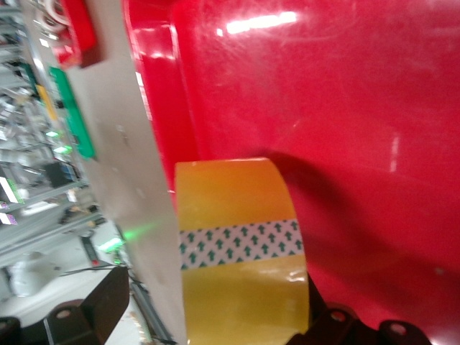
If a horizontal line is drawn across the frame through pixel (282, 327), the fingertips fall above it.
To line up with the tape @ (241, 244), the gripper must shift right.
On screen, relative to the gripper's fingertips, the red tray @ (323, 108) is higher.
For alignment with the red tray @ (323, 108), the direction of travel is right.
